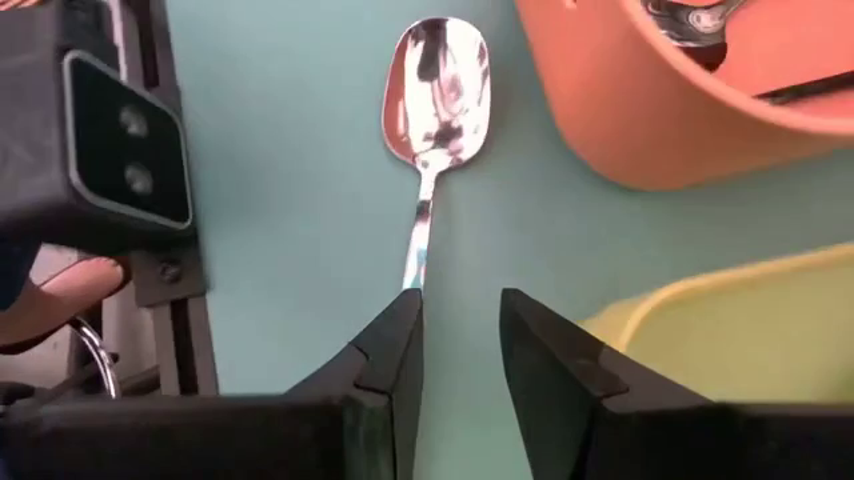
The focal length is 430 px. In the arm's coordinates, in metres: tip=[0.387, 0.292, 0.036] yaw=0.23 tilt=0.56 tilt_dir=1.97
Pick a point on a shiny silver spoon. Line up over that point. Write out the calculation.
Shiny silver spoon: pixel (437, 80)
Where the gripper would land: (465, 315)
Gap right in the picture ≈ -0.008 m
Gap up in the picture ≈ 0.076 m
Picture right, in the arm's axes = (cos(yaw), sin(yaw)) = (cos(0.23), sin(0.23)) = (0.974, 0.228)
Picture up, in the arm's axes = (-sin(yaw), cos(yaw)) = (-0.228, 0.974)
Move = gap right × picture right + gap up × picture up = -0.008 × (0.974, 0.228) + 0.076 × (-0.228, 0.974) = (-0.025, 0.072) m
Target = tip + move = (0.387, 0.292) + (-0.025, 0.072) = (0.362, 0.364) m
Length of the move = √((-0.025)² + 0.072²) = 0.076 m
Lined up before the move (within 0.02 m)? 0.076 ≥ 0.02, so no
